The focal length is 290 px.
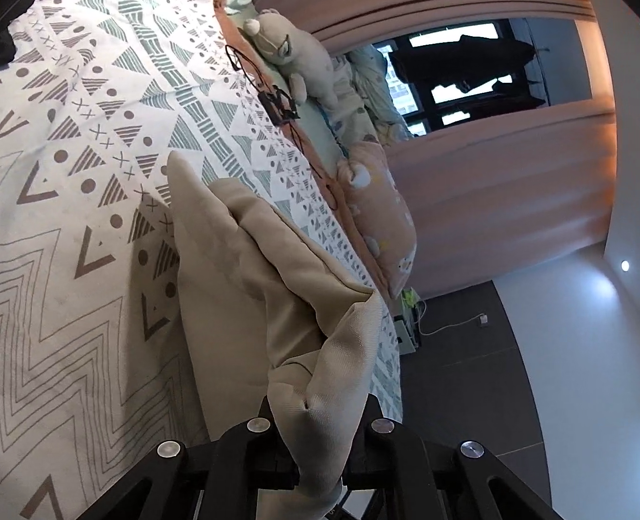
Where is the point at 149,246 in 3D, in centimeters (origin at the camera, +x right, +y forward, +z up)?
(-16.9, 25.6, 1.7)

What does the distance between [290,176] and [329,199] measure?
0.259 m

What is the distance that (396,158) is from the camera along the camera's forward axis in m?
1.595

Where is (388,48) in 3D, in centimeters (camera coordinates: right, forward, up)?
(54.0, 184.5, 170.9)

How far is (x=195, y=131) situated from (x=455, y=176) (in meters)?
1.602

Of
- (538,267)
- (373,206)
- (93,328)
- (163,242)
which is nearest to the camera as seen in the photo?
(93,328)

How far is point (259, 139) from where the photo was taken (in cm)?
60.2

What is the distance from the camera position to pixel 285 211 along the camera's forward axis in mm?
616

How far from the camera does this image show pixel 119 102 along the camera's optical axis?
10.05 inches

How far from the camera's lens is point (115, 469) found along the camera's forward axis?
0.133 m

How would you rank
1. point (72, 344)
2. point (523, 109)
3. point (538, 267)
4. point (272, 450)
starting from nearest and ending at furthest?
1. point (272, 450)
2. point (72, 344)
3. point (523, 109)
4. point (538, 267)

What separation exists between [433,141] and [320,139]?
74.4cm

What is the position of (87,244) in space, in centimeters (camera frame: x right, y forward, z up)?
(-19.2, 18.6, 1.9)

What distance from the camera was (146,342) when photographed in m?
0.215

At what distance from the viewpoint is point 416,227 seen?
1.853 meters

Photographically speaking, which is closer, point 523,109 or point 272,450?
point 272,450

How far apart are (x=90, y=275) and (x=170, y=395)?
4.95 inches

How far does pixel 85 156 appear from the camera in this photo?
7.99 inches

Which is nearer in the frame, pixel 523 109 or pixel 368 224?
pixel 368 224

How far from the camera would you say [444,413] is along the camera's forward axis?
156.0 cm

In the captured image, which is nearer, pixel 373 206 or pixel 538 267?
pixel 373 206

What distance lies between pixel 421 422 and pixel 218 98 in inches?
76.38

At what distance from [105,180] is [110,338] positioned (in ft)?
0.494
